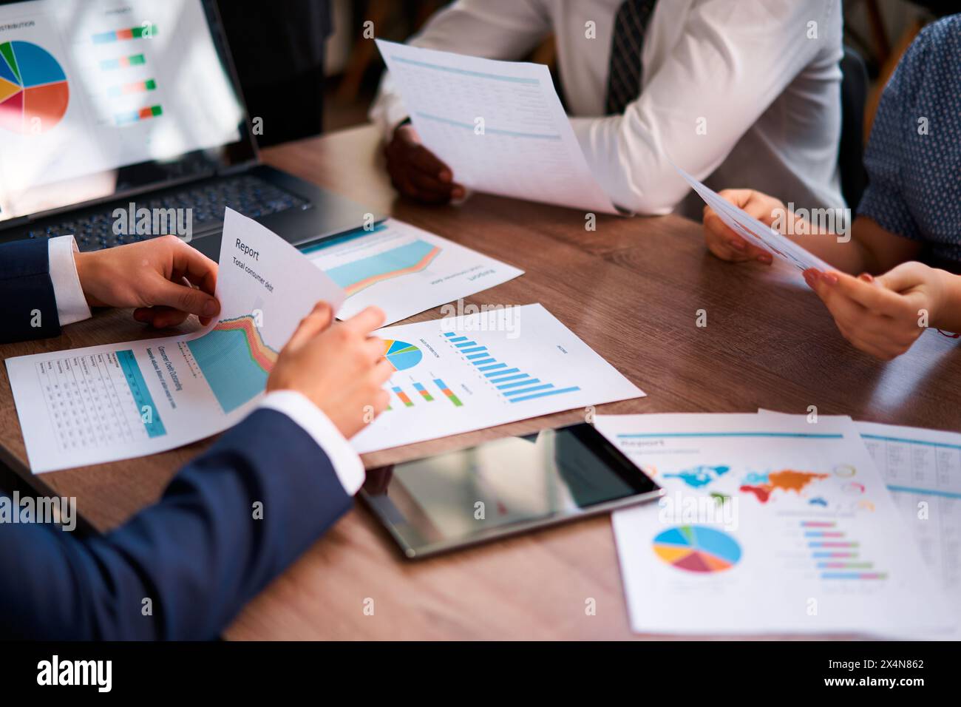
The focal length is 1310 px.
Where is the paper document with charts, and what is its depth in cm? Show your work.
Position in the image: (766, 532)
Opposite edges: (599, 428), (948, 604)
Span in pixels = √((948 − 599)² + (604 − 428)²) = 391 px
Actual span ≈ 27.2 cm
Distance = focal length × actual span / span in pixels = 1310 × 27.2 / 391 = 91.1 cm
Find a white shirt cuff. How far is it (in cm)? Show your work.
Position in the image: (320, 435)
Opposite edges: (279, 390), (364, 481)
Span in pixels = √((364 − 279)² + (481 − 390)²) = 125 px
Actual span ≈ 8.7 cm
Distance = focal length × actual span / span in pixels = 1310 × 8.7 / 125 = 91.2 cm
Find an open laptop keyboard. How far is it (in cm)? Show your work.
Position in the image: (188, 198)
Opposite edges: (28, 237), (307, 202)
Span in pixels = √((307 − 28)² + (237 − 202)²) = 281 px
Actual span ≈ 29.5 cm
Distance = focal length × actual span / span in pixels = 1310 × 29.5 / 281 = 137.5 cm
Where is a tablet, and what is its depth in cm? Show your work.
Position in the image: (502, 489)
Opposite edges: (372, 510), (643, 472)
Span in pixels = √((643 − 372)² + (510 − 472)²) = 274 px
Actual span ≈ 19.7 cm
Distance = focal length × actual span / span in pixels = 1310 × 19.7 / 274 = 94.2 cm
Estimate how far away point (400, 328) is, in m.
1.16
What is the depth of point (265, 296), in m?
1.06
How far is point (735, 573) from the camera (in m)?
0.89
